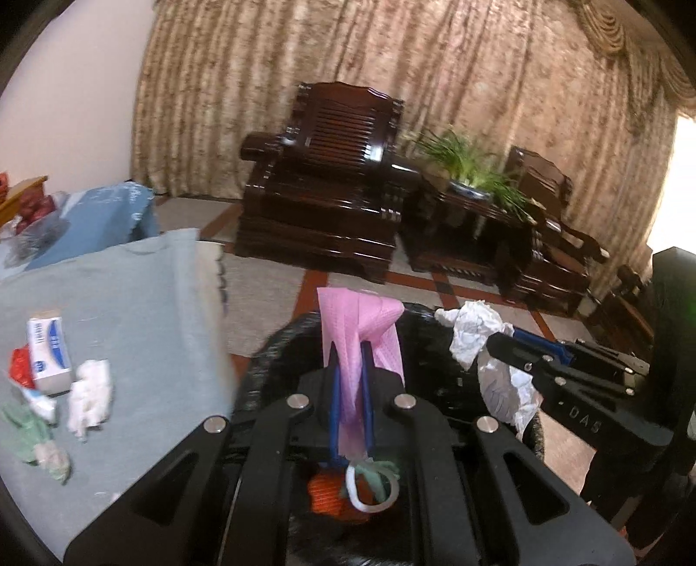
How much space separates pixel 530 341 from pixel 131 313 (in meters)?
0.434

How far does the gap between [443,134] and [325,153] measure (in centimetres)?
80.6

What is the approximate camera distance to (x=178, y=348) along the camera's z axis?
24.0 centimetres

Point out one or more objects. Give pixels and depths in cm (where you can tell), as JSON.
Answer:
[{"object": "white paper", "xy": [474, 327], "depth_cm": 16.5}, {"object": "pink paper napkin", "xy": [363, 335], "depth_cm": 12.2}, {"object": "grey-blue cloth", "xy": [144, 305], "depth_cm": 28.4}, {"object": "potted plant", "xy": [470, 166], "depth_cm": 134.6}, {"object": "black trash bin", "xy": [279, 348], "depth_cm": 26.2}, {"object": "white ring", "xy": [370, 488]}]

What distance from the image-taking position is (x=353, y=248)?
1.267 meters

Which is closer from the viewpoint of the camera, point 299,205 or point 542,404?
point 542,404

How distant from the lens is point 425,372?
14.35 inches

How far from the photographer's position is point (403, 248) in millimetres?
1762

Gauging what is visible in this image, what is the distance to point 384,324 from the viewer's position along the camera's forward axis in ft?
0.428

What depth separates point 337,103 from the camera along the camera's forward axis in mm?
1443

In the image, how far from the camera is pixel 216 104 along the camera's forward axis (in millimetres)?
1502

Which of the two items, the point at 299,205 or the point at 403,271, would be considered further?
the point at 403,271

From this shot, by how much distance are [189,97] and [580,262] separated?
3.289 meters

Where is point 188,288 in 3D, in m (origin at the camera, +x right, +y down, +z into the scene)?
(-0.211, 0.003, 0.303)

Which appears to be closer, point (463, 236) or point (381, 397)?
point (381, 397)

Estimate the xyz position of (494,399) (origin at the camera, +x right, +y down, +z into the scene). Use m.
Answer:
(0.104, 0.081, 0.161)

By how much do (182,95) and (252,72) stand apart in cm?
60.6

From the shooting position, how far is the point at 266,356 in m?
0.249
